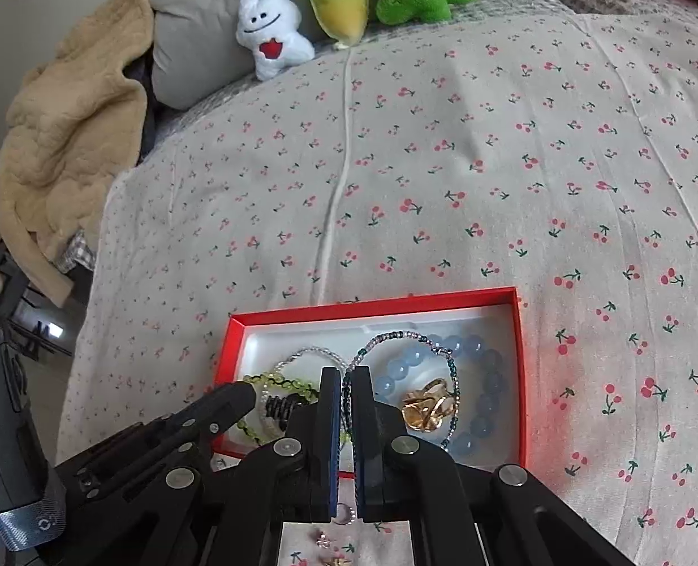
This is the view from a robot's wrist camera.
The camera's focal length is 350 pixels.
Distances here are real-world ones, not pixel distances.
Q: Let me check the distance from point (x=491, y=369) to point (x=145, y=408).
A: ~32.7cm
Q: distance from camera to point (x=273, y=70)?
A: ~52.5cm
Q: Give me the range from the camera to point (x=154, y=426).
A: ~16.0cm
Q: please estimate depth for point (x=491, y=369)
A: ~15.8cm
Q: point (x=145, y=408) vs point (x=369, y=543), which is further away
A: Point (x=145, y=408)
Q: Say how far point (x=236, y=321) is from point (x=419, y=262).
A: ~13.8cm
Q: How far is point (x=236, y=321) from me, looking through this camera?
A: ~23.2cm
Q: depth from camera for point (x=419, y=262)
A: ~25.0cm
